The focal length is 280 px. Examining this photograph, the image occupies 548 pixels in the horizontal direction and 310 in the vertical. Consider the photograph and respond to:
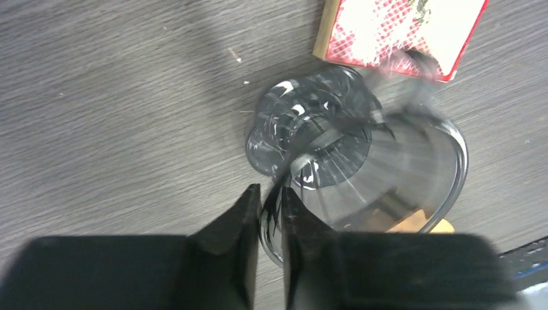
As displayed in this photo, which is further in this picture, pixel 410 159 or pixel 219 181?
pixel 219 181

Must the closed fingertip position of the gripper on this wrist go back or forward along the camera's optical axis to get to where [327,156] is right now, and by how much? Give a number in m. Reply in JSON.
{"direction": "forward", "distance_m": 0.031}

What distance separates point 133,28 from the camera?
14.8 cm

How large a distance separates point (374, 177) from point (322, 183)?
0.107ft

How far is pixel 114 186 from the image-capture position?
7.58 inches

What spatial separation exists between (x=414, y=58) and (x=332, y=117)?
0.061 m

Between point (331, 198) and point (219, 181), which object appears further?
point (219, 181)

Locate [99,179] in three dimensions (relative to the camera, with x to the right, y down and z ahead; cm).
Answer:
(-11.7, 1.5, 18.7)

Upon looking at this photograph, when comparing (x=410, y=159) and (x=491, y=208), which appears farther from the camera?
(x=491, y=208)

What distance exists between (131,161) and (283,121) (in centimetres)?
10.5

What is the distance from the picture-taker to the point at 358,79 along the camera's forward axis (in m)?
0.179

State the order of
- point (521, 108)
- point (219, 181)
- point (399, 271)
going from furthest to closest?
point (521, 108) > point (219, 181) > point (399, 271)

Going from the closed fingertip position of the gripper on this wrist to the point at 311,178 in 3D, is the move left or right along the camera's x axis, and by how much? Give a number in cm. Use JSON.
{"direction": "right", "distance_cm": 2.7}

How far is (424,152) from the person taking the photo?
15.9 cm

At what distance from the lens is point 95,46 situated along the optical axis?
0.148m

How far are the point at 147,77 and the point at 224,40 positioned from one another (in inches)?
1.96

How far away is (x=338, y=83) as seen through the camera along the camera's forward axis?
0.577 ft

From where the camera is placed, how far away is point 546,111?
24.2 centimetres

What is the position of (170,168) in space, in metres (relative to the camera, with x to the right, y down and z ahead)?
(-0.072, 0.008, 0.194)

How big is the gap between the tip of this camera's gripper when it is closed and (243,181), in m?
0.066

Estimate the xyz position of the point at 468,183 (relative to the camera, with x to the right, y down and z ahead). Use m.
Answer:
(0.190, 0.026, 0.269)

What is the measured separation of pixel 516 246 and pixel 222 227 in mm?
425

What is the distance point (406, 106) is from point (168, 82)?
0.166 metres

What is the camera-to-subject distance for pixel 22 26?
138 mm

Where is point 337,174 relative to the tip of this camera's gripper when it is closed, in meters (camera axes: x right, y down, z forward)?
(0.043, -0.006, 0.032)

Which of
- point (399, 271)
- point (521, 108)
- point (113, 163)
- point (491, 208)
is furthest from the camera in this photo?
point (491, 208)

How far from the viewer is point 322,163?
0.181 metres
